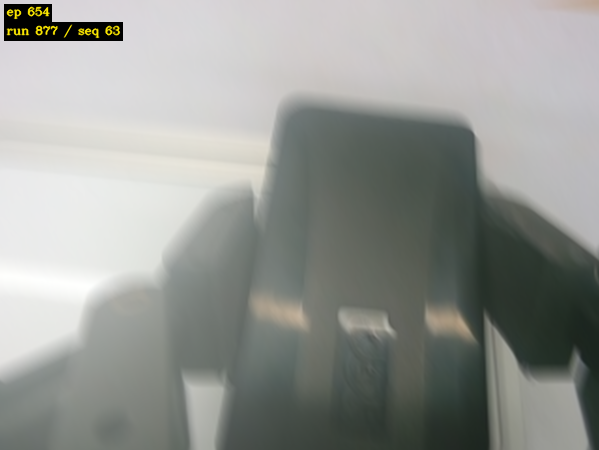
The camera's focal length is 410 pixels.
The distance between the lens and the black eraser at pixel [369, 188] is 8.3 cm.
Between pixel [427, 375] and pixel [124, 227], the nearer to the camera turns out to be pixel [427, 375].
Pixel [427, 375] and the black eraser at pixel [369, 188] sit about 3.7 cm from each other.
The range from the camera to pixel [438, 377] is 7.0 cm.
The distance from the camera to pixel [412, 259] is 7.7 cm.
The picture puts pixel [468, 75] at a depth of 17.6 cm.
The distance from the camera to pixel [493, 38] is 18.6 cm.
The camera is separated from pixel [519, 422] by 11.1 cm.
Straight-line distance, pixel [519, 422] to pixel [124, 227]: 13.5 cm.
